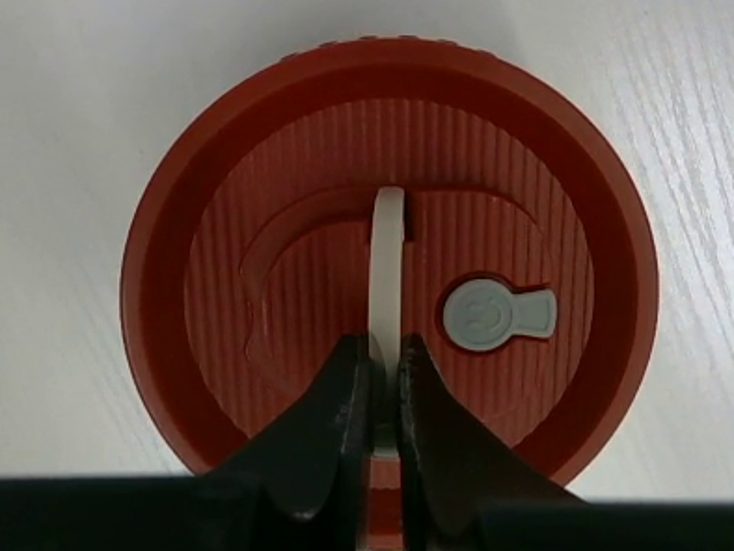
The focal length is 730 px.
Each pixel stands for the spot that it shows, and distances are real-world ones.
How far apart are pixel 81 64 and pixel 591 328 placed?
0.523 ft

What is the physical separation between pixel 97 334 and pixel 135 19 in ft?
0.319

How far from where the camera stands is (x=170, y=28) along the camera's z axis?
0.680ft

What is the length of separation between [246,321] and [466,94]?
64 millimetres

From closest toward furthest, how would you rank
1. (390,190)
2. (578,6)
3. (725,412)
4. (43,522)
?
(43,522) → (390,190) → (578,6) → (725,412)

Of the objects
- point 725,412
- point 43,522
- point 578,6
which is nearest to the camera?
point 43,522

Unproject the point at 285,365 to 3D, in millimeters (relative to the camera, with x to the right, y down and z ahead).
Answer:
(-17, 19, 153)

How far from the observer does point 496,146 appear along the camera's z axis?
0.144 meters

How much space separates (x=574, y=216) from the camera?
149 mm

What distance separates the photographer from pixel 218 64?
210 millimetres

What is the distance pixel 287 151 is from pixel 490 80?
0.136 feet

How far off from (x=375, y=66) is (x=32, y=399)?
17.0cm

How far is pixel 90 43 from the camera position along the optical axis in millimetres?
208

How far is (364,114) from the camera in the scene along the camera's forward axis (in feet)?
0.466

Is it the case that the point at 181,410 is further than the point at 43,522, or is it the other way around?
the point at 181,410

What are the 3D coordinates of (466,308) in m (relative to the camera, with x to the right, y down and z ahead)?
(0.020, 0.007, 0.149)

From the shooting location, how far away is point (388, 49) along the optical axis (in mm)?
136

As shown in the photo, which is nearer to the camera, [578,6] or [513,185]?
[513,185]

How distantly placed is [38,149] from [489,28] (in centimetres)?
13.8

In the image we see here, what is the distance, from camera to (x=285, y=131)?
14.3 cm

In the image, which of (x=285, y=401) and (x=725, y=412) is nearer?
(x=285, y=401)

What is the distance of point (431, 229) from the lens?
0.478 ft

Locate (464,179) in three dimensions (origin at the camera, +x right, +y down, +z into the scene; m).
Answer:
(0.020, -0.019, 0.145)
